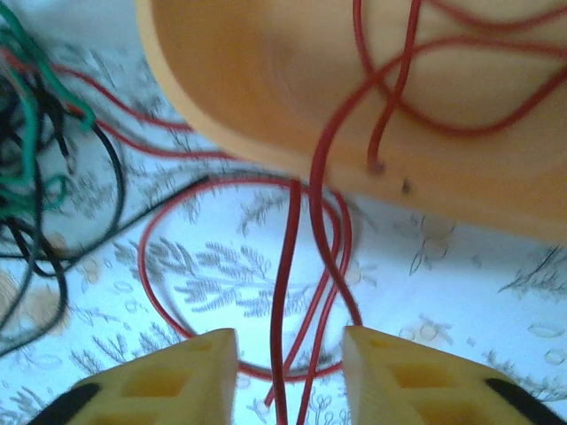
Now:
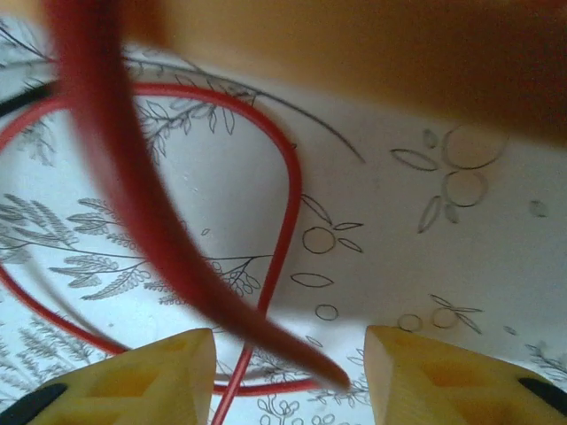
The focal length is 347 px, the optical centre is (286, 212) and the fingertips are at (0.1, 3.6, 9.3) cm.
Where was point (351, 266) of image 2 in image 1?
[369, 293]
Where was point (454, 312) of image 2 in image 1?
[434, 328]
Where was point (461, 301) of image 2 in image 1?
[437, 320]
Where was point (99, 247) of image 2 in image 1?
[211, 275]
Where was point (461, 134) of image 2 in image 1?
[430, 219]
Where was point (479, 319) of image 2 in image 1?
[450, 333]
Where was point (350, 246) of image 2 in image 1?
[369, 281]
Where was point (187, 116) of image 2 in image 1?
[281, 202]
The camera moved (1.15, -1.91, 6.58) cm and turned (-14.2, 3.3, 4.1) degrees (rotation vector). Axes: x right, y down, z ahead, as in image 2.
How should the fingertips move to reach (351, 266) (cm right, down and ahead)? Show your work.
In image 1: (369, 293)
Lens distortion: small
With the camera's turn undone = (369, 293) rotated by (14.2, -3.3, -4.1) degrees = (349, 200)
Shift in y = 200 − 266 = -66 px
Pixels from centre = 200 − 212 = -12 px
Depth = (focal length × move down − pixels from centre × move ahead) ÷ shift = (347 × (-1.91) − (-12) × 6.58) ÷ (-66) = (-662.77 − (-78.96)) ÷ (-66) = -583.81 ÷ (-66) = 8.8 cm
Right of the camera = (x − centre x) × depth ÷ focal length = (351 − 286) × 8.8 ÷ 347 = 1.6 cm
Down from the camera = (y − centre y) × depth ÷ focal length = (266 − 212) × 8.8 ÷ 347 = 1.4 cm
Offset = (right, down, depth) − fingertips = (1.6, 1.4, 8.8) − (0.1, 3.6, 9.3) = (1.5, -2.2, -0.5) cm
Between the fingers? no
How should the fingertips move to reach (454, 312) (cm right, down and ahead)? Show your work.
In image 1: (434, 328)
Lens distortion: small
With the camera's turn undone = (434, 328) rotated by (14.2, -3.3, -4.1) degrees = (409, 227)
Shift in y = 227 − 312 = -85 px
Pixels from centre = 227 − 212 = 15 px
Depth = (focal length × move down − pixels from centre × move ahead) ÷ shift = (347 × (-1.91) − 15 × 6.58) ÷ (-85) = (-662.77 − 98.7) ÷ (-85) = -761.47 ÷ (-85) = 9.0 cm
Right of the camera = (x − centre x) × depth ÷ focal length = (454 − 286) × 9.0 ÷ 347 = 4.4 cm
Down from the camera = (y − centre y) × depth ÷ focal length = (312 − 212) × 9.0 ÷ 347 = 2.6 cm
Offset = (right, down, depth) − fingertips = (4.4, 2.6, 9.0) − (0.1, 3.6, 9.3) = (4.3, -1.0, -0.3) cm
Between the fingers? maybe
